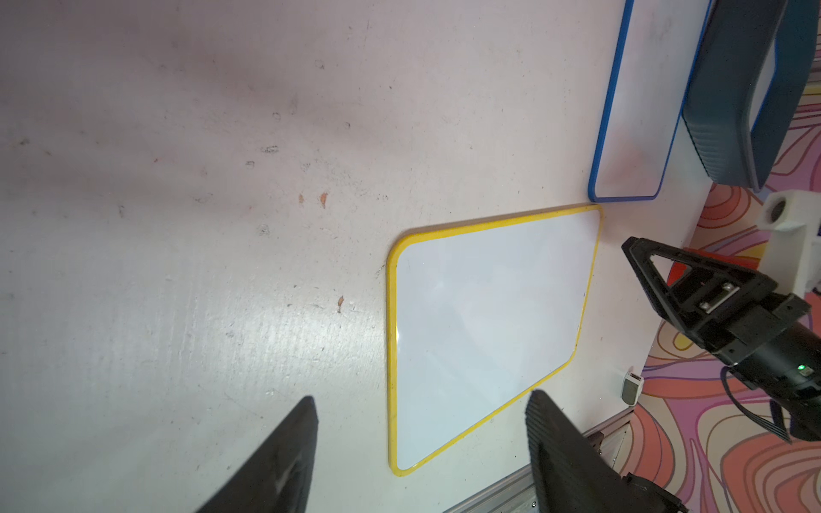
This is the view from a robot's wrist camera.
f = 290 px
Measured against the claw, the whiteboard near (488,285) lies right.
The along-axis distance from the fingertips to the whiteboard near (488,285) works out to 0.163 metres.
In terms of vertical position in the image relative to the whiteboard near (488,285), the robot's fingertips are further down.
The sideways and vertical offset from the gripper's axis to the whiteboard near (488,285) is 0.071 metres to the right and 0.059 metres down.
